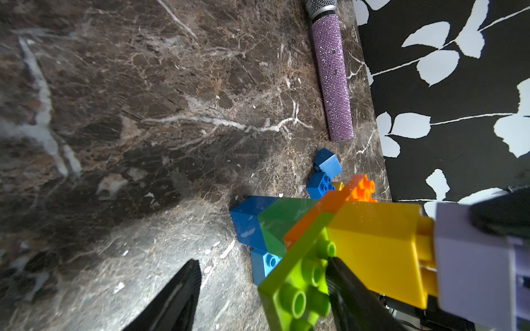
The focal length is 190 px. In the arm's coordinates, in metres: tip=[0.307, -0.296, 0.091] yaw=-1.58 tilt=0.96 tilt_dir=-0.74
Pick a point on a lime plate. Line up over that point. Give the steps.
Lime plate: at (297, 289)
Where the gripper would land: (260, 265)
Gap right in the picture ≈ -0.004 m
Gap up in the picture ≈ -0.002 m
Picture right, in the arm's axes = (cos(yaw), sin(yaw)) = (cos(-1.58), sin(-1.58)) = (-0.009, -1.000)
Picture up, in the arm's axes = (-sin(yaw), cos(yaw)) = (1.000, -0.009)
Move = gap right · picture right + gap up · picture up = -0.004 · (-0.009, -1.000) + (-0.002) · (1.000, -0.009) = (-0.002, 0.004) m
Goal = tip + move = (0.307, -0.296) + (-0.002, 0.004) = (0.305, -0.292) m
Distance to move = √((-0.002)² + 0.004²) = 0.004 m
Lined up before moving (within 0.02 m)? 0.004 < 0.02, so yes
